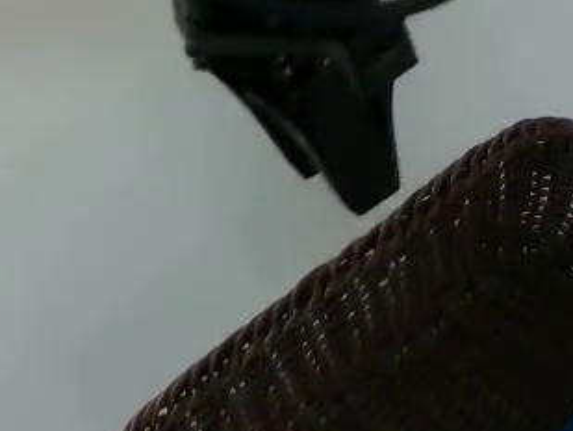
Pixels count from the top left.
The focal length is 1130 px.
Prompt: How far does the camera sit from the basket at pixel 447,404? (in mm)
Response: 520 mm

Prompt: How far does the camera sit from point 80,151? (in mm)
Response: 609 mm

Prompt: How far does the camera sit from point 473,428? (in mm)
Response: 513 mm

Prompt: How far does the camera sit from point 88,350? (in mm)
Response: 532 mm

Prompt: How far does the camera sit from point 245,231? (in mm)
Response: 585 mm

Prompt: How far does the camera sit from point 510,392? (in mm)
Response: 527 mm

